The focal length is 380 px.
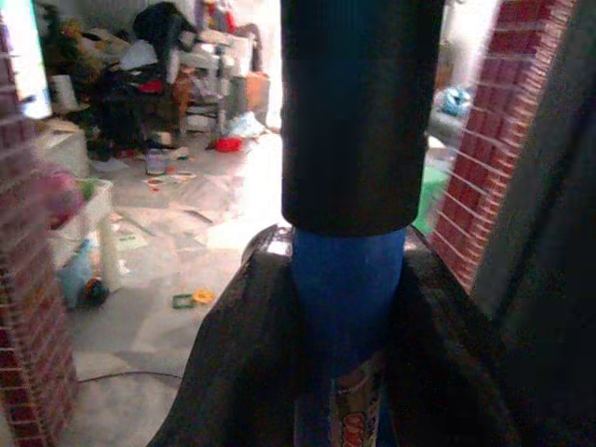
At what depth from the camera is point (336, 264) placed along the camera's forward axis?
0.063 metres

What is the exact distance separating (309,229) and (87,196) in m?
1.207

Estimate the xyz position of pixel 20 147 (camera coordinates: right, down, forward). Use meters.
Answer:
(-0.463, -0.120, 0.634)

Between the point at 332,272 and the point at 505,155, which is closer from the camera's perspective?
the point at 332,272

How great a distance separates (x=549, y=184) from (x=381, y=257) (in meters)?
0.772

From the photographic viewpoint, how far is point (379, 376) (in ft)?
0.246

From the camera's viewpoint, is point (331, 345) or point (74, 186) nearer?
point (331, 345)

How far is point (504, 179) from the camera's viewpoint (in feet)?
2.265

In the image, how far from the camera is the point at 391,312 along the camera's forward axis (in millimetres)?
71

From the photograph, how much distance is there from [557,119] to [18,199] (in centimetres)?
90.5

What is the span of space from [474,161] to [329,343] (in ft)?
2.629

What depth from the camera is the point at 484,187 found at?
0.740 meters

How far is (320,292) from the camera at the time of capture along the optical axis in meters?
0.065

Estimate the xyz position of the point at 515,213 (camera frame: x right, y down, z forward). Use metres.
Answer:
(0.411, -0.011, 0.720)

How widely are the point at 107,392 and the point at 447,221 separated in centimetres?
92.9

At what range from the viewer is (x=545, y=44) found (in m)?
0.618

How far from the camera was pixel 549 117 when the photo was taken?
2.073 ft

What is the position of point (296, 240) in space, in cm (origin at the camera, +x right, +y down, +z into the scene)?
(0.0, 0.4, 6.6)

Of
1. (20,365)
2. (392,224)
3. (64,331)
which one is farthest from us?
(64,331)

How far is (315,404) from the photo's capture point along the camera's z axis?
7.9 cm

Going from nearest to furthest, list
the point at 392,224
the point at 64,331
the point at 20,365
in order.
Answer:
1. the point at 392,224
2. the point at 20,365
3. the point at 64,331

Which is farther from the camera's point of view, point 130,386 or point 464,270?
point 130,386
